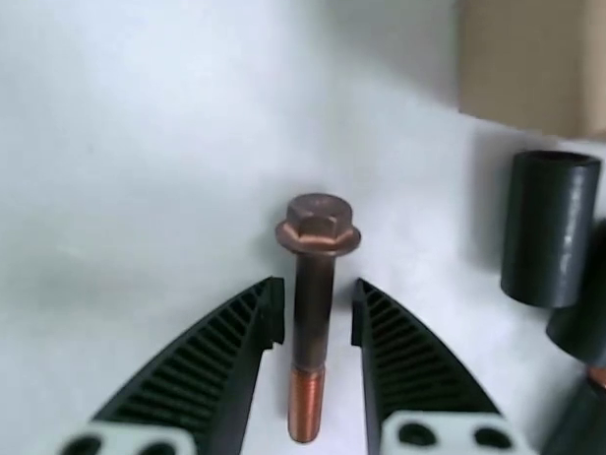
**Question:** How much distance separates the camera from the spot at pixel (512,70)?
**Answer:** Depth: 74 millimeters.

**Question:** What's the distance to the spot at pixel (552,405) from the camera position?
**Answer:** Around 133 millimeters.

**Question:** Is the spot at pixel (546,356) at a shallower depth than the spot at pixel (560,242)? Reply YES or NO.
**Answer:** NO

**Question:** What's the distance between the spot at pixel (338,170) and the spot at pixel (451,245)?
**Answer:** ~36 millimeters

